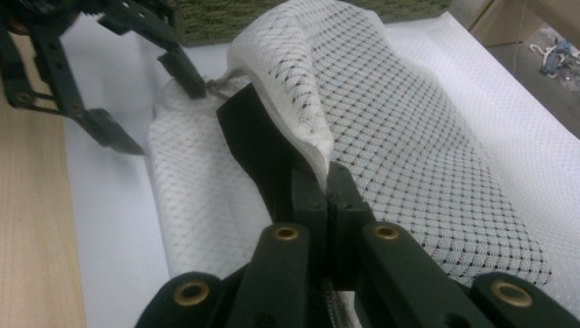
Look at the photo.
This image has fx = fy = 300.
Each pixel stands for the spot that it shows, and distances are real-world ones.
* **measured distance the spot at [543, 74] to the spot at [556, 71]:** 81 mm
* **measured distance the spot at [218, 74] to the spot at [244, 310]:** 279 mm
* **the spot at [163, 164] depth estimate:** 229 mm
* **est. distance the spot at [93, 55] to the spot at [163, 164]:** 145 mm
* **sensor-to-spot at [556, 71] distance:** 1567 mm
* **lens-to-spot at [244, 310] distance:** 49 mm
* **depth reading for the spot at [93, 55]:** 279 mm
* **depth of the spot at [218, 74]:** 296 mm
